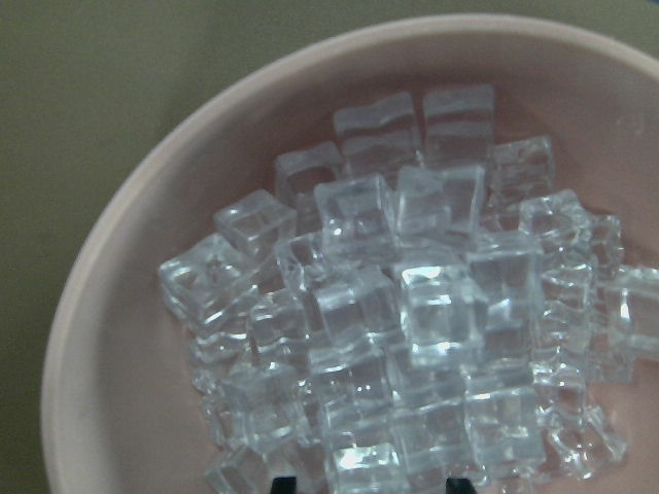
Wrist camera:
The range from the camera to the spot at pixel (305, 91) is 113mm.
Relative to the camera, the spot at pixel (145, 374) sits at a depth of 151mm.
Of the spot at pixel (608, 67) and the spot at pixel (507, 380), the camera is closer to the spot at pixel (608, 67).
Of the spot at pixel (559, 19) and the spot at pixel (525, 110), the lower depth value goes to the spot at pixel (525, 110).
As far as I can tell, the spot at pixel (494, 162) is 152mm from the camera.
